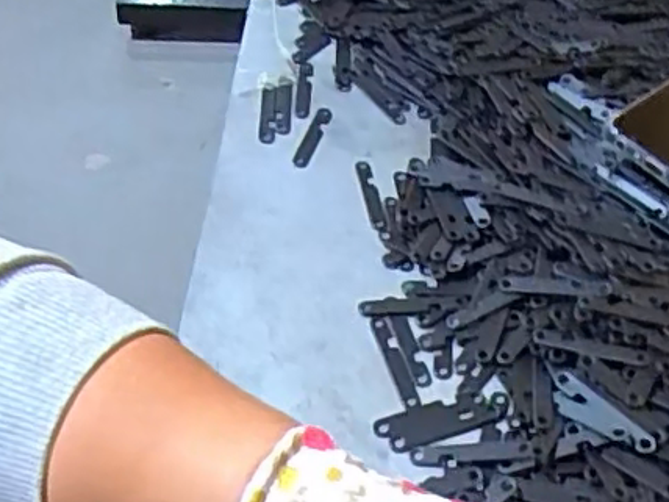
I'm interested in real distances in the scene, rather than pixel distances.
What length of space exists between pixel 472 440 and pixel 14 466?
0.190 meters

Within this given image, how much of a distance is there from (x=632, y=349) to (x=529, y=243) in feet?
0.254

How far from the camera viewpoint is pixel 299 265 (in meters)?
0.466

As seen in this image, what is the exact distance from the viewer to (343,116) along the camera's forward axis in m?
0.543

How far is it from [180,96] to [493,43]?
132.2 centimetres

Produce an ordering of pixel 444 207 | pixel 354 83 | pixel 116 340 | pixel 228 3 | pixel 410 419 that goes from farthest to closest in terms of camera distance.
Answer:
pixel 228 3
pixel 354 83
pixel 444 207
pixel 410 419
pixel 116 340

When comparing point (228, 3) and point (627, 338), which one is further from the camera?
point (228, 3)

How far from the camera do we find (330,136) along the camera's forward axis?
0.535 meters

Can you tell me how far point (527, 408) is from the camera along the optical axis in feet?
1.331

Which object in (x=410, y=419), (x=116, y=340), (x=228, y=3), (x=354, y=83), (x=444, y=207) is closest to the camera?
(x=116, y=340)

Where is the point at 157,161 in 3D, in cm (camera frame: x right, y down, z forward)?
(-33.4, -16.8, 175.5)

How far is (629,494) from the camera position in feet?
1.221

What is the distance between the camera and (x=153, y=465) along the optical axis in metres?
0.281

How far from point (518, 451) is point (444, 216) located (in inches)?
5.53

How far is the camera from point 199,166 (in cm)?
177.2

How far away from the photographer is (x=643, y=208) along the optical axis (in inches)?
18.67

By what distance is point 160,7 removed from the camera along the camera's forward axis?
1.855 metres

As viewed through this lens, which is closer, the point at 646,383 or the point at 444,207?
the point at 646,383

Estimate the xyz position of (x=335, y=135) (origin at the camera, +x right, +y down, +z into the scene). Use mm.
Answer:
(1, -67, 535)

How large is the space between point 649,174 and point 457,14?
0.608 ft

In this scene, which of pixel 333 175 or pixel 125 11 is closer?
pixel 333 175

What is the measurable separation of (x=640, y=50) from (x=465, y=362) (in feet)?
0.803

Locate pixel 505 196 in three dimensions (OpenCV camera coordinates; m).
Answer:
(0.090, -0.029, 0.485)
